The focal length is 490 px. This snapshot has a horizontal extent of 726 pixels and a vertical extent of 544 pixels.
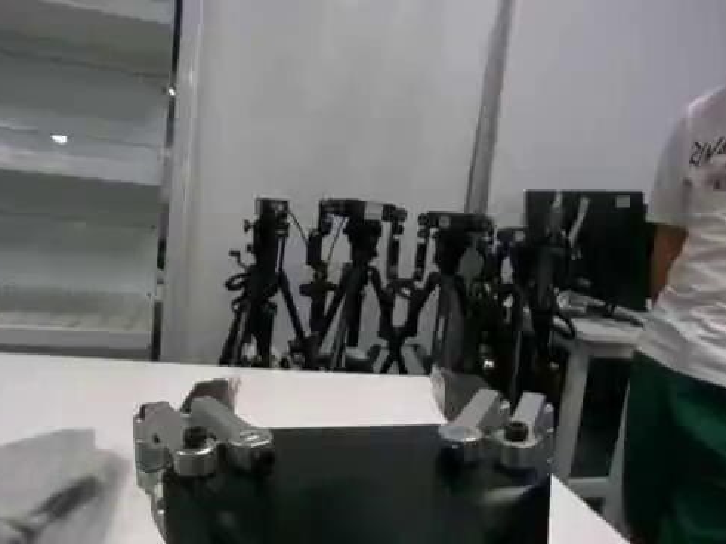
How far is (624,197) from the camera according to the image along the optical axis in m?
1.487

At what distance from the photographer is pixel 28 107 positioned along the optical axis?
126.9cm

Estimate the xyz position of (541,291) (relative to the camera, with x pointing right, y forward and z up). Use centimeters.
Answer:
(53.3, 150.5, -6.0)

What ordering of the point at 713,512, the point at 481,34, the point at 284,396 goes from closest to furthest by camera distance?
the point at 284,396
the point at 713,512
the point at 481,34

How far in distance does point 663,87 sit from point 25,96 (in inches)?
92.87

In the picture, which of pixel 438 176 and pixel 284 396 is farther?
pixel 438 176

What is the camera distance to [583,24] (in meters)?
1.993

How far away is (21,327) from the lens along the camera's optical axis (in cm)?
97.7

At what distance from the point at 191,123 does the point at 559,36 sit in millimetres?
1452

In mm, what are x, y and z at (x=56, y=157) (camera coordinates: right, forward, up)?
(-642, 981, 240)

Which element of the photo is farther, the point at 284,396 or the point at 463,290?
the point at 463,290

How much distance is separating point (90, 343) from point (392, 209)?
83.9cm

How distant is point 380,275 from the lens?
4.908 feet

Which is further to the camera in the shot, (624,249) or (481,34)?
(481,34)

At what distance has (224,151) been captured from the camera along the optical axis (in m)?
1.602

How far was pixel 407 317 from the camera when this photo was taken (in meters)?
1.538

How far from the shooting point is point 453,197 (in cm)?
191.9

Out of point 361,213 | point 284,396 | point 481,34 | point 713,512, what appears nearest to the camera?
point 284,396

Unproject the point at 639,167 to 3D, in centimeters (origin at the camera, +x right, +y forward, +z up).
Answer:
(116.8, 215.7, 44.0)

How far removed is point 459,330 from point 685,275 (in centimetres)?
59.8

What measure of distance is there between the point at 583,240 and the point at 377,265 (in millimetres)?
694

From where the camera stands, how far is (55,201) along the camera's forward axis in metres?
1.282

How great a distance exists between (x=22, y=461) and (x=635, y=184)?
2.341m
